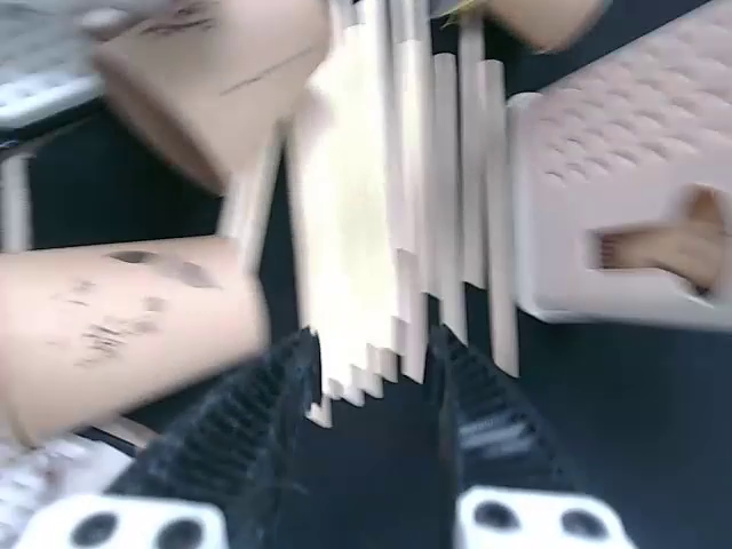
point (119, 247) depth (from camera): 205 mm
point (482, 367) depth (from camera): 115 mm
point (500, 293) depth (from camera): 327 mm
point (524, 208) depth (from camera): 322 mm
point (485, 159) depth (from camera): 324 mm
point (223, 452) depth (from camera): 91 mm
